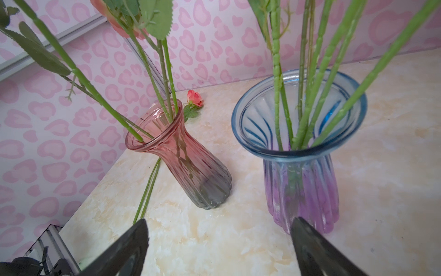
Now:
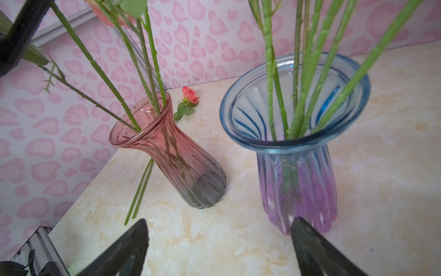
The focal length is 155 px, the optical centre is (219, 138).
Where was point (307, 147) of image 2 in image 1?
[311, 157]
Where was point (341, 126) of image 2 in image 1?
[342, 140]
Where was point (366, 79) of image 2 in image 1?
[364, 97]
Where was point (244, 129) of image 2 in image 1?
[253, 136]
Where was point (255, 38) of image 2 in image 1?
[259, 43]
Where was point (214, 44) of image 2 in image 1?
[219, 48]
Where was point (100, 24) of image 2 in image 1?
[109, 30]
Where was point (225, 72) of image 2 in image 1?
[229, 76]
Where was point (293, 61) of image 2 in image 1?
[298, 76]
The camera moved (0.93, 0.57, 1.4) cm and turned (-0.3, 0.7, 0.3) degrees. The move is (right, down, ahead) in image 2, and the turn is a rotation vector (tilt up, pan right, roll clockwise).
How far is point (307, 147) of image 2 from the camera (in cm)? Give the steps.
In image 1: (311, 157)
Lens distortion: small
Corrected for the turn = (311, 157) rotated by (0.3, -0.7, -0.3) degrees = (308, 156)
Shift in y = 156 - 147 = 9 px, too small to triangulate
Depth ≈ 8.5 cm
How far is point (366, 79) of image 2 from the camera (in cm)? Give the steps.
In image 1: (364, 97)
Lens distortion: small
Corrected for the turn = (364, 97) rotated by (0.3, -0.7, -0.3) degrees = (360, 96)
Shift in y = 96 - 79 = 17 px
Pixels from centre = 96 - 138 = -42 px
Depth = (focal length × move down - pixels from centre × move ahead) / shift = (155 × 0.57 - (-42) × 1.4) / 17 = (88.35 - (-58.8)) / 17 = 147.15 / 17 = 8.7 cm
